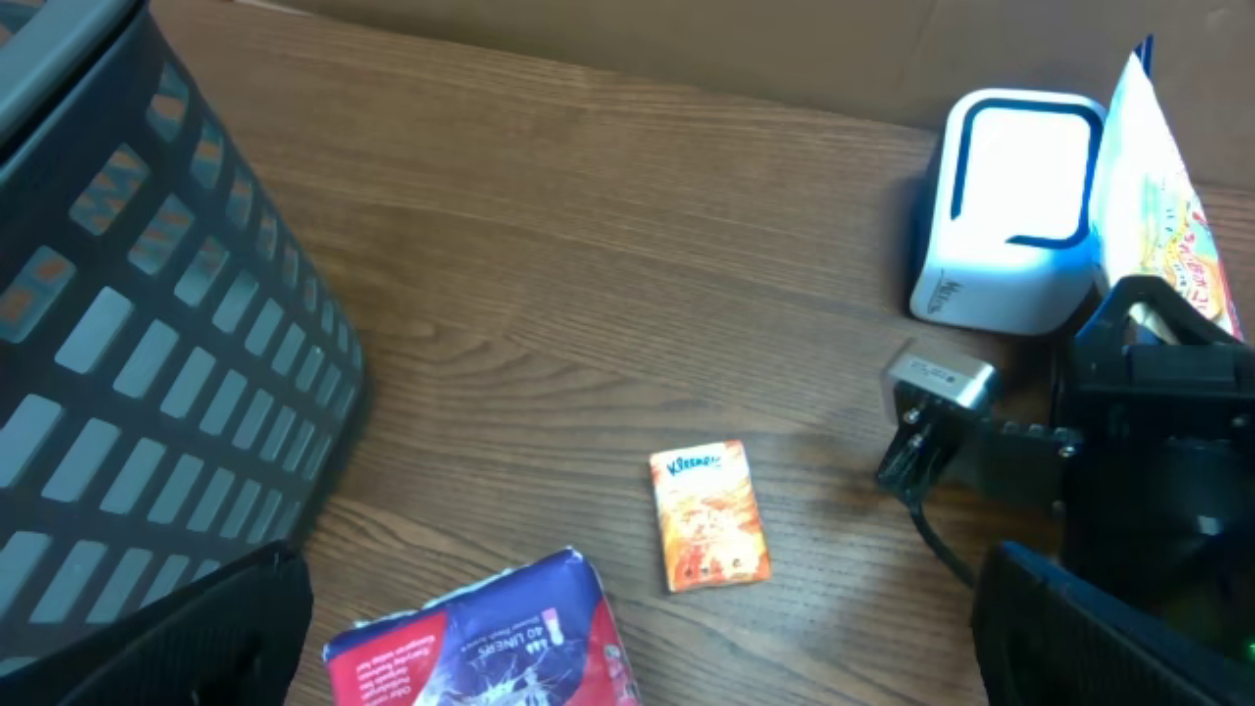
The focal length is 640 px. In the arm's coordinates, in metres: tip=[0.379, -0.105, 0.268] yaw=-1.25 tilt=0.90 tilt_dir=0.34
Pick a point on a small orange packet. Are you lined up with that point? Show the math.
Small orange packet: pixel (702, 491)
Spot straight below the gripper: (638, 638)
Offset right in the image ≈ 0.034 m
Offset up in the image ≈ 0.072 m
Image right, in the arm's axes = (cos(yaw), sin(yaw)) = (cos(-1.25), sin(-1.25)) = (0.315, -0.949)
Image up, in the arm's axes = (-sin(yaw), cos(yaw)) = (0.949, 0.315)
Move = offset right × image right + offset up × image up = 0.034 × (0.315, -0.949) + 0.072 × (0.949, 0.315) = (0.079, -0.010) m
Goal = tip + move = (0.379, -0.105) + (0.079, -0.010) = (0.458, -0.115) m
Distance to move = √(0.079² + (-0.010)²) = 0.080 m
Lined up (within 0.02 m)? 0.080 ≥ 0.02, so no
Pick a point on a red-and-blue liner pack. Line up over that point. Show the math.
Red-and-blue liner pack: pixel (512, 646)
Spot straight below the gripper: (638, 638)
Offset right in the image ≈ -0.058 m
Offset up in the image ≈ -0.006 m
Image right, in the arm's axes = (cos(yaw), sin(yaw)) = (cos(-1.25), sin(-1.25)) = (0.315, -0.949)
Image up, in the arm's axes = (-sin(yaw), cos(yaw)) = (0.949, 0.315)
Move = offset right × image right + offset up × image up = -0.058 × (0.315, -0.949) + (-0.006) × (0.949, 0.315) = (-0.024, 0.053) m
Goal = tip + move = (0.379, -0.105) + (-0.024, 0.053) = (0.355, -0.052) m
Distance to move = √((-0.024)² + 0.053²) = 0.058 m
Already lined up (within 0.02 m)? 0.058 ≥ 0.02, so no
